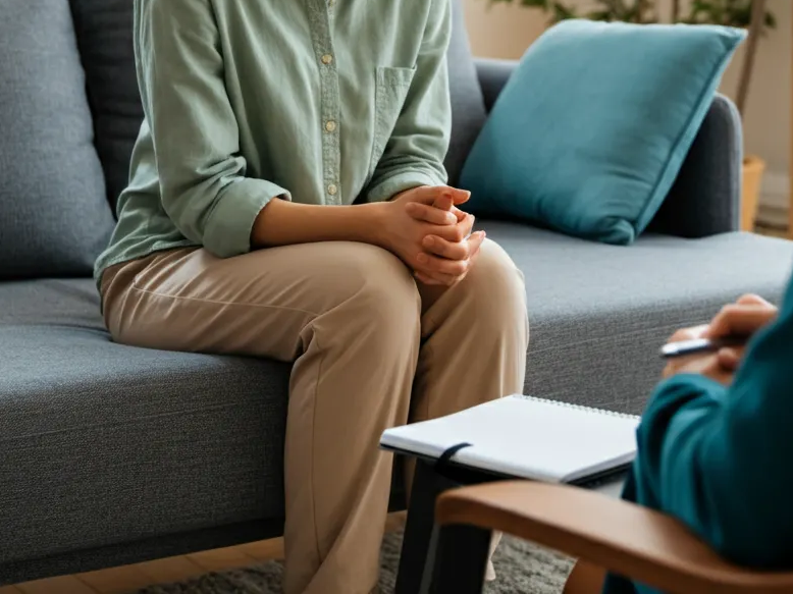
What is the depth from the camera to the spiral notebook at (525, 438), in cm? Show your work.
Opposite edges: (389, 428), (625, 467)
Physical span across the view: about 18.4 cm
Span in the image = sqrt((625 - 389)^2 + (467 - 428)^2) = 239 px
Focal length: about 1610 px
Distance from the camera = focal length * physical span / span in the image = 1610 * 18.4 / 239 = 123.9 cm
